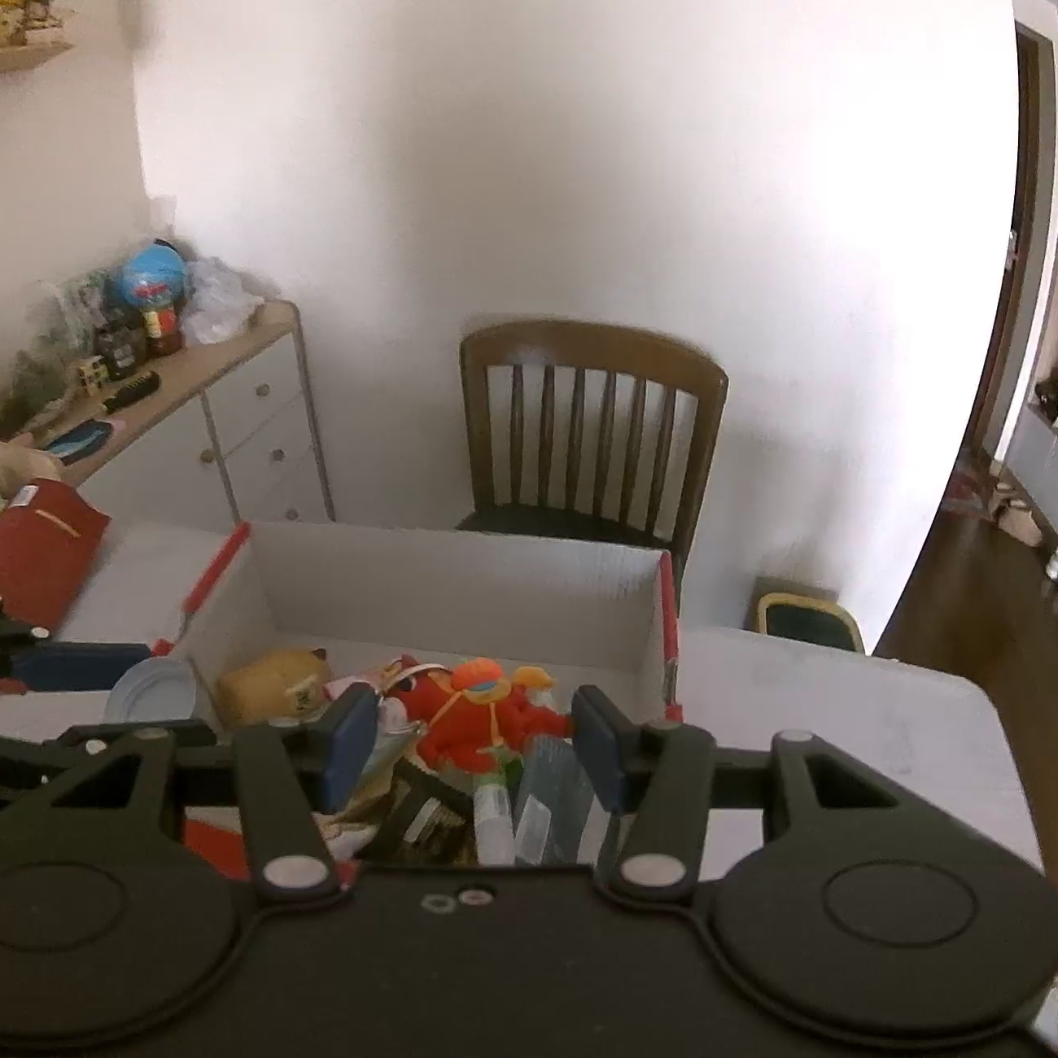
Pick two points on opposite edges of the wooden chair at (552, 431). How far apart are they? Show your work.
Real size ~ 43.3 cm
Edges: (464, 411), (709, 468)
Size in the image = sqrt((709 - 464)**2 + (468 - 411)**2) = 252 px
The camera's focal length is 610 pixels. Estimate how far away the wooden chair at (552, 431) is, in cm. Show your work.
Depth = focal length * real size / size in the image = 610 * 43.3 / 252 = 104.8 cm
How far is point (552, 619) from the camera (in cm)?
39.0
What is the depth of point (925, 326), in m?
0.753
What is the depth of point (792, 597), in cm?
111.0
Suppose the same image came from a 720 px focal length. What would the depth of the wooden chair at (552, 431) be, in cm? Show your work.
Depth = focal length * real size / size in the image = 720 * 43.3 / 252 = 123.7 cm
